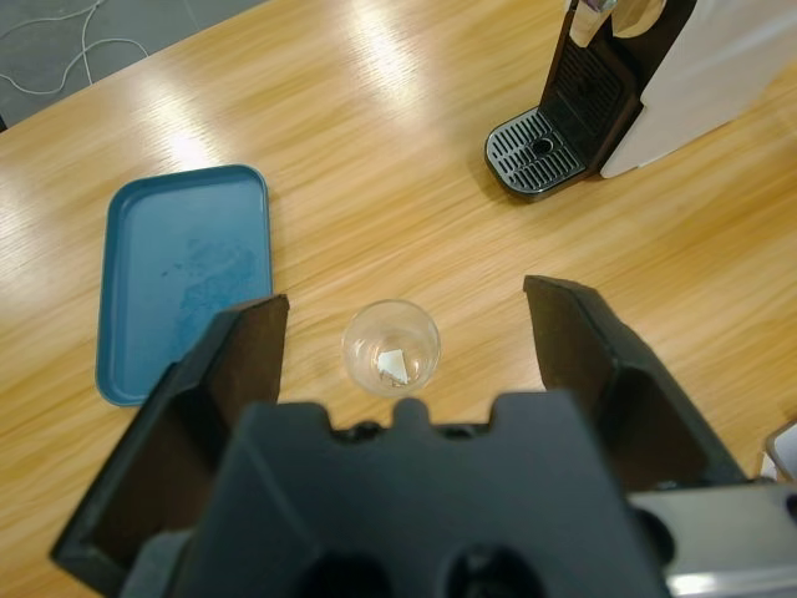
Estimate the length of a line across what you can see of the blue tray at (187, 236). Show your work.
Physical size ~ 17.2 cm
Edge pixels: (102, 285), (270, 285)
Apparent size = 270 - 102 = 168 px
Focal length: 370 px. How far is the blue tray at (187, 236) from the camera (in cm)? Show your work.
Distance = focal length * physical size / apparent size = 370 * 17.2 / 168 = 37.9 cm
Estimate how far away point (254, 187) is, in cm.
39.5
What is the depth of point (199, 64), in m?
0.44
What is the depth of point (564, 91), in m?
0.33
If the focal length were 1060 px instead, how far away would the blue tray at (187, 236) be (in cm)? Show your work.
Distance = focal length * physical size / apparent size = 1060 * 17.2 / 168 = 108.5 cm
